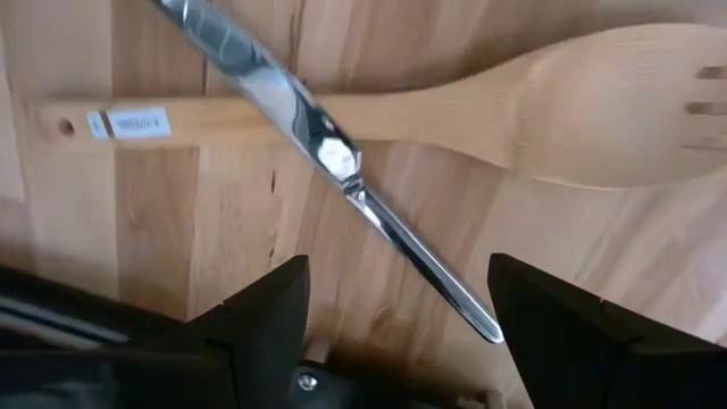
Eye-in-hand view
Input: Suppose the slotted wooden spoon at [477, 108] gets towed away from the silver knife at [329, 153]. Which side of the slotted wooden spoon at [477, 108] is at the front, left or right?
A: left
B: right
Output: B
Input: Which would a vertical shutter slit moving right-to-left across the frame expose first, the silver knife at [329, 153] or the slotted wooden spoon at [477, 108]?
A: the silver knife
B: the slotted wooden spoon
Output: B
